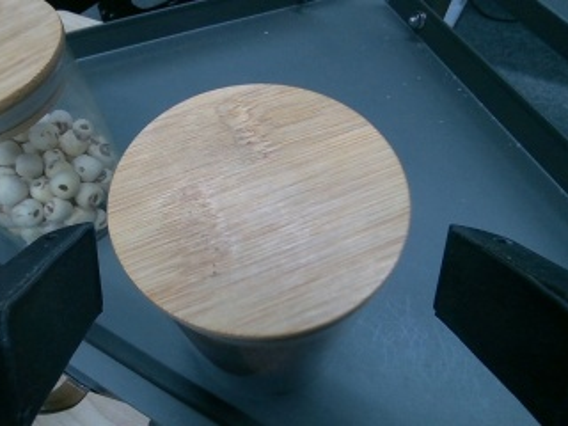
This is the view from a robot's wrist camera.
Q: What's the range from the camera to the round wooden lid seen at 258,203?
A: roughly 3.4 inches
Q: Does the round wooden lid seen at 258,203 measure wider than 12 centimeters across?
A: no
